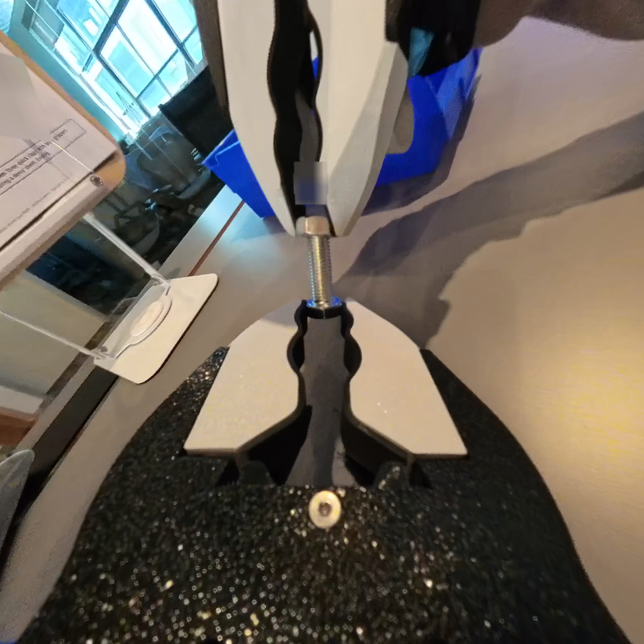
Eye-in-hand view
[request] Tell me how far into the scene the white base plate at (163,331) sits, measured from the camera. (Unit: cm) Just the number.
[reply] 35.9
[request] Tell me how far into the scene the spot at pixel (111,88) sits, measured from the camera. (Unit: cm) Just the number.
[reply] 453.1
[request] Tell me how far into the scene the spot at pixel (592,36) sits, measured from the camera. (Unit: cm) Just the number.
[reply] 25.8
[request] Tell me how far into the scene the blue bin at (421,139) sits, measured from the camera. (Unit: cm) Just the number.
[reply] 23.8
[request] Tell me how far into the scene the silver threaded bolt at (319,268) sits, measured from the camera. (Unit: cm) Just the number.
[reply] 11.6
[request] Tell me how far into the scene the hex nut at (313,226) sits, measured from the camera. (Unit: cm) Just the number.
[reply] 10.7
